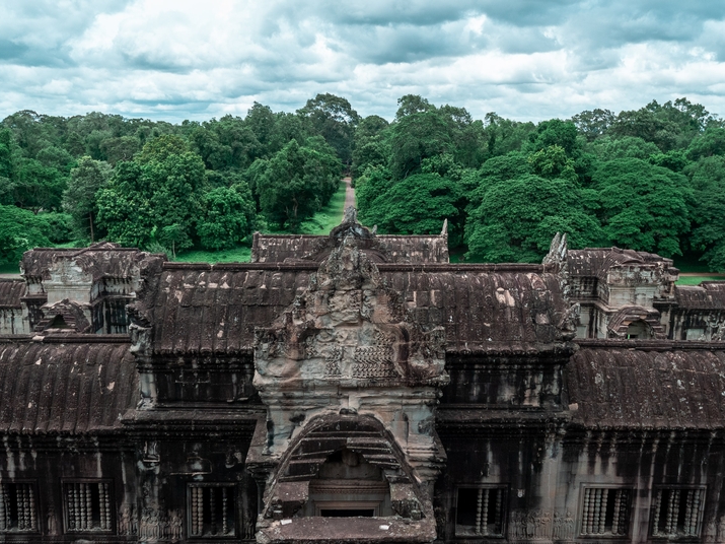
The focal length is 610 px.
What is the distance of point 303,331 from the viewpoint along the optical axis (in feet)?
36.6

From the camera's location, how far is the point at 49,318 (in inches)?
998

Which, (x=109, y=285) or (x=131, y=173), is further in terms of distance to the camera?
(x=131, y=173)

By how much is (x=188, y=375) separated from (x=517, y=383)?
7015 mm

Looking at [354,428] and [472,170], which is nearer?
[354,428]

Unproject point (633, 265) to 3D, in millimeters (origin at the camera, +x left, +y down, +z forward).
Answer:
(-11804, -288, 26927)

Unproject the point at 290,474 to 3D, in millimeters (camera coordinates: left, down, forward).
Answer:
(1272, 3571, 10831)

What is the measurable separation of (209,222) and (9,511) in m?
45.8

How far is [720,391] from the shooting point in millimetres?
13877

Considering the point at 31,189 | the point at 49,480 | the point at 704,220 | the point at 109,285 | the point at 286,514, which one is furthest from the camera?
the point at 31,189

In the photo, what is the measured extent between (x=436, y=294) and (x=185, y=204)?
153ft

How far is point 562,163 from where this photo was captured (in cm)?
5466

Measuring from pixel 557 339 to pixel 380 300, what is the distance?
4196 mm

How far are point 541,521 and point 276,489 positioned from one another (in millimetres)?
6676

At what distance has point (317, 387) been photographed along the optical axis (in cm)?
1123

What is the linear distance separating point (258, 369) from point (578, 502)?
8.07 m

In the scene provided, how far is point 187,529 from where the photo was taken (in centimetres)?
1367

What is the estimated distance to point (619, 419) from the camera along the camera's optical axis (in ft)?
44.3

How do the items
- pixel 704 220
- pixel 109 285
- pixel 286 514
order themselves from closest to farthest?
pixel 286 514 → pixel 109 285 → pixel 704 220

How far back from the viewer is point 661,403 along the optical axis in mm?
13722

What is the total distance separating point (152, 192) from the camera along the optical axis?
5570 centimetres

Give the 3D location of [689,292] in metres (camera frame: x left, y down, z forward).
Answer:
(-15.12, 0.96, 28.62)

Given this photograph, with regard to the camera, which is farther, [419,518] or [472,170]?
[472,170]
